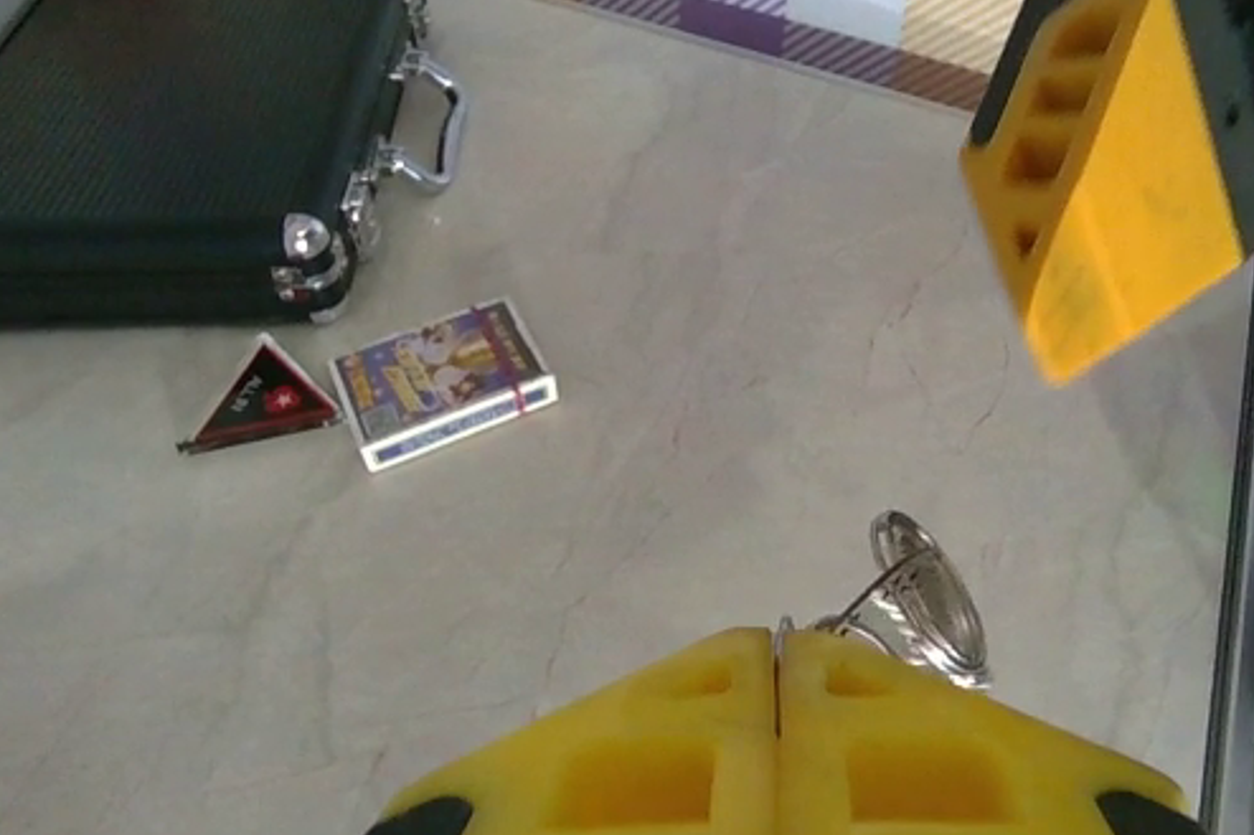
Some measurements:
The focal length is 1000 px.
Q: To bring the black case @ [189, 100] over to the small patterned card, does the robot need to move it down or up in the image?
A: down
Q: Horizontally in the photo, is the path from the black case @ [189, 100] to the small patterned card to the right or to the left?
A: right
